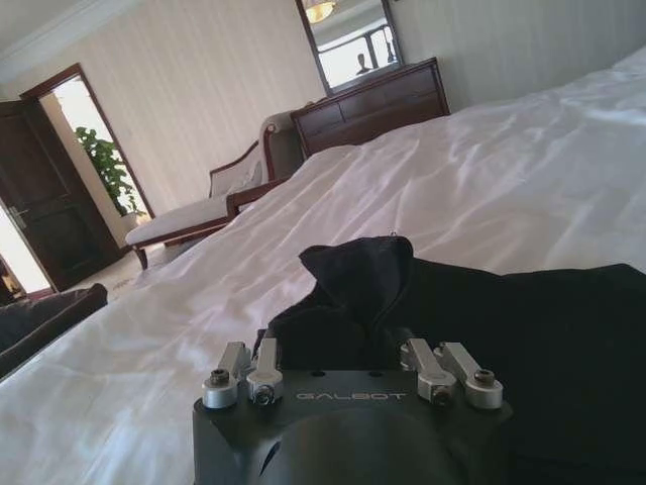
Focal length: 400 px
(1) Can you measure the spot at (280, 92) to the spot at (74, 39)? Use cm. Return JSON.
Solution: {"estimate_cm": 216.6}
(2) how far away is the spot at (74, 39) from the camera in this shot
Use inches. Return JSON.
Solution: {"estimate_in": 152.0}
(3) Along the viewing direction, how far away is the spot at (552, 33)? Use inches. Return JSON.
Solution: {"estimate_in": 114.5}
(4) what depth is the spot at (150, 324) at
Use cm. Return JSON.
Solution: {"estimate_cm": 52.1}
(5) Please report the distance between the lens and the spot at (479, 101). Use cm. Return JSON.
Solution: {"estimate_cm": 319.6}
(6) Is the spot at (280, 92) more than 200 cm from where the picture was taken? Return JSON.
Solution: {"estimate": true}
